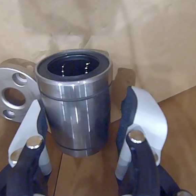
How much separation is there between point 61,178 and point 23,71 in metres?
0.114

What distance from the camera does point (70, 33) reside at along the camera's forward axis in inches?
4.64

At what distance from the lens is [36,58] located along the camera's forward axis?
130 mm

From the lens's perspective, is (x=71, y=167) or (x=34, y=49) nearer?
(x=34, y=49)

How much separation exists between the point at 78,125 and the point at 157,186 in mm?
56

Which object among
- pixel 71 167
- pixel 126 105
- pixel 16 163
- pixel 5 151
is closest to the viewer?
pixel 16 163

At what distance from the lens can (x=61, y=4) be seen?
0.107 metres

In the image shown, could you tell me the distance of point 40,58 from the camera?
0.131 m

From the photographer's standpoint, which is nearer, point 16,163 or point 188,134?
point 16,163

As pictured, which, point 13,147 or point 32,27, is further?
point 32,27

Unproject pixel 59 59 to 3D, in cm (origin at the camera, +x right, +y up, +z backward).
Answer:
(-2.8, 2.8, -11.4)

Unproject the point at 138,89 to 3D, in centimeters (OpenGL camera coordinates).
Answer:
(2.5, 0.5, -10.7)

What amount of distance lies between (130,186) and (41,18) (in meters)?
0.119

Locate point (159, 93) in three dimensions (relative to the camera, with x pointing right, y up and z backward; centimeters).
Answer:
(5.4, 0.4, -14.8)

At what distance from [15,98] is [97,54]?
0.078 m

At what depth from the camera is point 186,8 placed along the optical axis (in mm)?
107

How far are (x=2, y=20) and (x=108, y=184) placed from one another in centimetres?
15.1

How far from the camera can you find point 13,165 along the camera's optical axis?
2.96 inches

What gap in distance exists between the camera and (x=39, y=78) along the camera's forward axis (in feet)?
0.307

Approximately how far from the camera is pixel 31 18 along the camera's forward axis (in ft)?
0.368

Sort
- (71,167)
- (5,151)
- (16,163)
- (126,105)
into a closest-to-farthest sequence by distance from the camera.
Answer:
(16,163) < (126,105) < (5,151) < (71,167)

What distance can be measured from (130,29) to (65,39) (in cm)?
4.8

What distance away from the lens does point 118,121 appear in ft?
0.544
